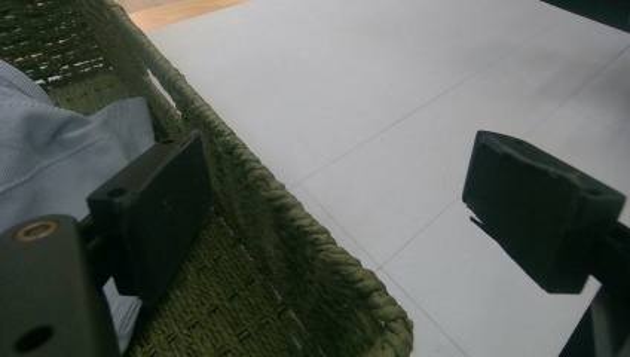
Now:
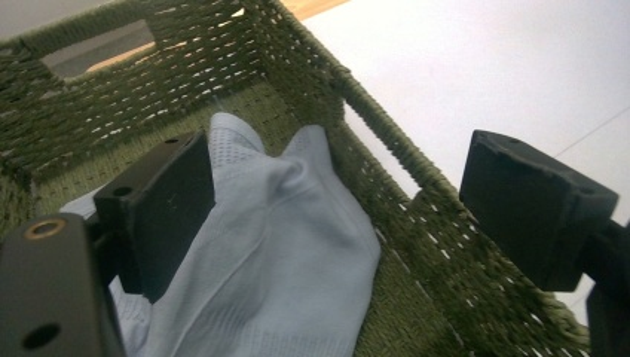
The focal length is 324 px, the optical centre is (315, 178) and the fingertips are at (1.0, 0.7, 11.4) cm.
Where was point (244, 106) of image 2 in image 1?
[81, 94]
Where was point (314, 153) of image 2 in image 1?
[132, 121]
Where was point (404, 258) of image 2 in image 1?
[230, 223]
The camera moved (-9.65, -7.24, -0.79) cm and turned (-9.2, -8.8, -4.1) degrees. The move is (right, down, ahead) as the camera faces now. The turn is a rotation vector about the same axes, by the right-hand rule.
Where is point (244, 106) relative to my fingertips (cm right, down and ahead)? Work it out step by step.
In image 1: (81, 94)
Lens distortion: small
With the camera's turn undone = (81, 94) rotated by (9.2, 8.8, 4.1) degrees = (147, 32)
Disparity in x = 147 - 244 = -97 px
Pixels from centre = 147 - 315 = -168 px
Depth = (focal length × move right - pixels from centre × move ahead) / disparity = (324 × (-9.65) - (-168) × (-0.79)) / (-97) = (-3126.6 - 132.72) / (-97) = -3259.32 / (-97) = 33.6 cm
Right of the camera = (x - centre x) × depth / focal length = (244 - 315) × 33.6 / 324 = -7.4 cm
Down from the camera = (y - centre y) × depth / focal length = (106 - 178) × 33.6 / 324 = -7.5 cm
Offset = (right, down, depth) - fingertips = (-7.4, -7.5, 33.6) - (1.0, 0.7, 11.4) = (-8.4, -8.2, 22.2) cm
Is that point where the fingertips would close? no
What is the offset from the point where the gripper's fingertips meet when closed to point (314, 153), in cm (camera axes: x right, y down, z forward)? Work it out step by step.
In image 1: (132, 121)
Lens distortion: small
With the camera's turn undone = (132, 121) rotated by (9.2, 8.8, 4.1) degrees = (193, 60)
Disparity in x = 193 - 314 = -121 px
Pixels from centre = 193 - 315 = -122 px
Depth = (focal length × move right - pixels from centre × move ahead) / disparity = (324 × (-9.65) - (-122) × (-0.79)) / (-121) = (-3126.6 - 96.38) / (-121) = -3222.98 / (-121) = 26.6 cm
Right of the camera = (x - centre x) × depth / focal length = (314 - 315) × 26.6 / 324 = -0.1 cm
Down from the camera = (y - centre y) × depth / focal length = (153 - 178) × 26.6 / 324 = -2.1 cm
Offset = (right, down, depth) - fingertips = (-0.1, -2.1, 26.6) - (1.0, 0.7, 11.4) = (-1.1, -2.8, 15.2) cm
Is that point where the fingertips would close? no
